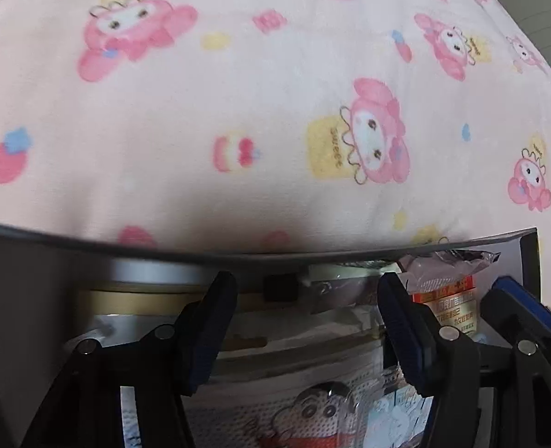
what is distance of point (x=321, y=0) to the camera
Tell me briefly.
Answer:
I'd estimate 18.1 cm.
camera to point (x=253, y=216) distance pls
Tell me briefly.
Answer:
About 14.7 cm.
What's the 3D distance point (x=181, y=69) to point (x=321, y=0)? Tell me briefly.
Answer:
~14.1 cm
Looking at this photo, what's the depth of point (x=181, y=69)? Tell me briefly.
Answer:
Looks like 14.1 cm.
